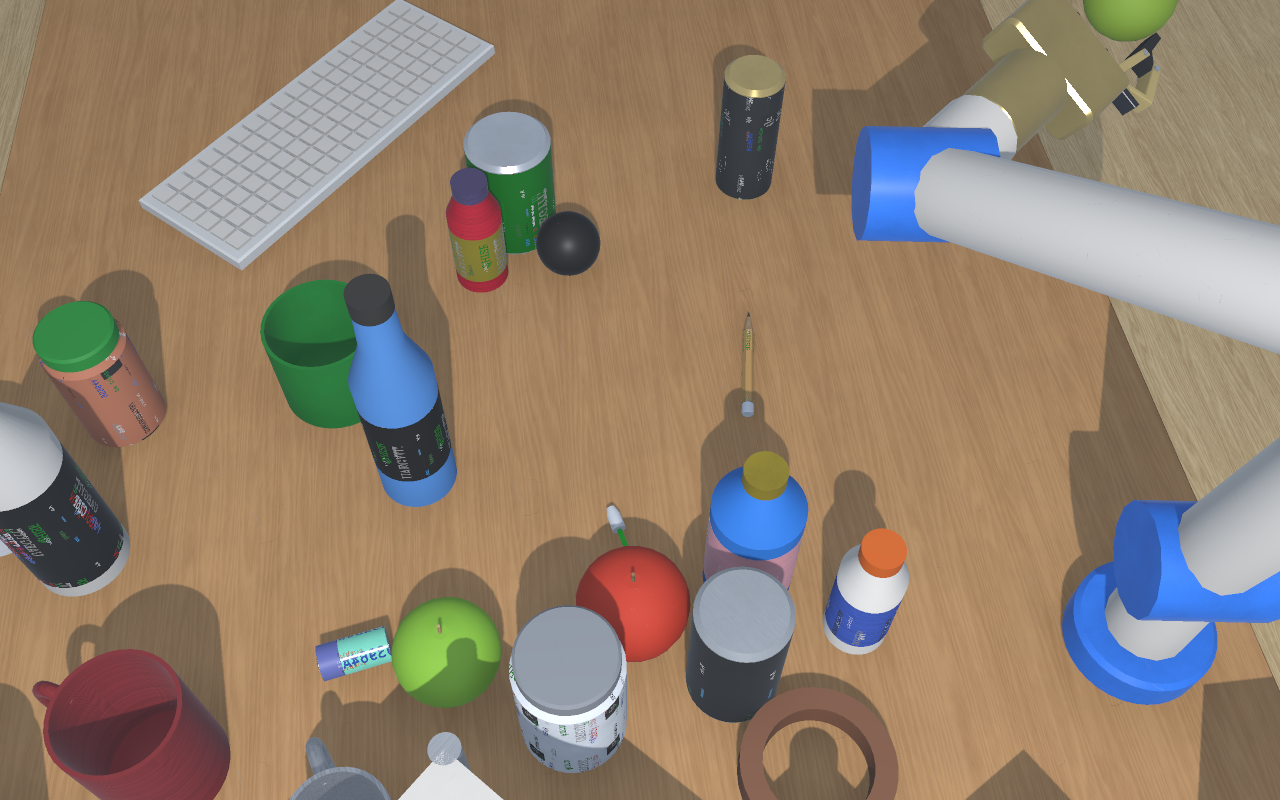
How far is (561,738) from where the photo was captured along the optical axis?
76.1 centimetres

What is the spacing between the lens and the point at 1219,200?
1.962m

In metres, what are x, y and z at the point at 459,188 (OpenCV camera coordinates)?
(-0.147, -0.172, 0.974)

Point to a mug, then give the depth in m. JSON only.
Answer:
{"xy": [313, 341], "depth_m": 1.014}

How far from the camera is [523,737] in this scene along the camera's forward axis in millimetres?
827

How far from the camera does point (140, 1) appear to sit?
1.280 m

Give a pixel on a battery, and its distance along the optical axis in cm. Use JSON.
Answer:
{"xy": [353, 653], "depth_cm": 84.8}

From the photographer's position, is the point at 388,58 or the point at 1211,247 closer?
the point at 1211,247

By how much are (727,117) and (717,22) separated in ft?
0.871

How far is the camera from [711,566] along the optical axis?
2.834 feet

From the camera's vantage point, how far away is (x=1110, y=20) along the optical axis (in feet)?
2.988

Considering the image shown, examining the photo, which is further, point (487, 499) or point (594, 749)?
point (487, 499)

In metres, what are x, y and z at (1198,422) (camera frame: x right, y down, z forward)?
(0.802, 0.032, 1.720)

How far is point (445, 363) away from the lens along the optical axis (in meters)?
1.019

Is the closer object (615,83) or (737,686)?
(737,686)

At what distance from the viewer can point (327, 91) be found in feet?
3.873

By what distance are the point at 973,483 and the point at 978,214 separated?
29.8 centimetres

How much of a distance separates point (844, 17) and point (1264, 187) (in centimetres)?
107.7

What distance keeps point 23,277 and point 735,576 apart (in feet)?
2.340
